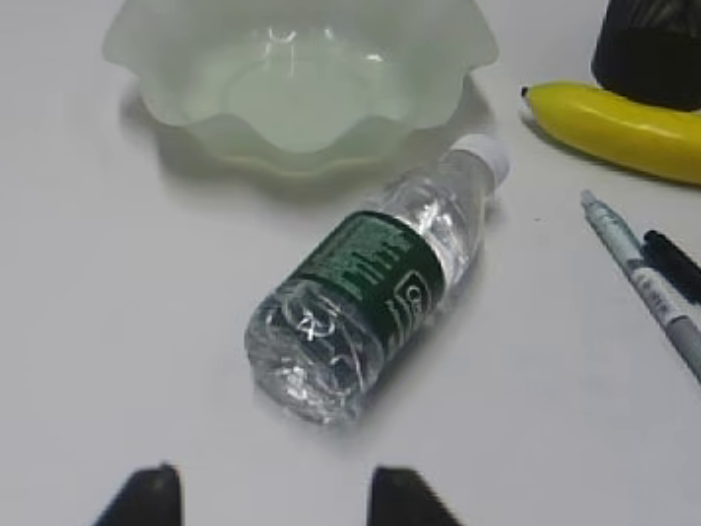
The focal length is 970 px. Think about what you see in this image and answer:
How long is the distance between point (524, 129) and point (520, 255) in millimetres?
104

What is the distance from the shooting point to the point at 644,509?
1.344ft

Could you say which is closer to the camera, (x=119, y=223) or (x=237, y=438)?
(x=237, y=438)

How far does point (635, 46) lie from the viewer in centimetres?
57.9

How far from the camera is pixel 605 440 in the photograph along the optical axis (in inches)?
17.00

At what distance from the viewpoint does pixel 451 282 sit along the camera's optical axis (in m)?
0.46

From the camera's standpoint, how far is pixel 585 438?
17.00 inches

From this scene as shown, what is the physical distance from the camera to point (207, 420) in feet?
1.38

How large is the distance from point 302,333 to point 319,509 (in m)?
0.07

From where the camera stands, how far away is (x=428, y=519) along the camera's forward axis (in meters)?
0.10

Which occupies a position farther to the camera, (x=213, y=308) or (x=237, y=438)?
(x=213, y=308)

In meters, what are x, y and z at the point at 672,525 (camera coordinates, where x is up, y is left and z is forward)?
(-0.105, -0.128, 0.406)

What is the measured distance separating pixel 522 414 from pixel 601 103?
0.660ft

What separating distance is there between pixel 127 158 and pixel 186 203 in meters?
0.05

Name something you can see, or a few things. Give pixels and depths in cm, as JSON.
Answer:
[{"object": "bottle", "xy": [379, 290], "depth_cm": 41.6}]

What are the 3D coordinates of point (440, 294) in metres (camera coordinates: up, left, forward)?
(-0.014, -0.041, 0.448)

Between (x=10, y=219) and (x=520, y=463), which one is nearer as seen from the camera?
(x=520, y=463)

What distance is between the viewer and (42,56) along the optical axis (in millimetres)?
604
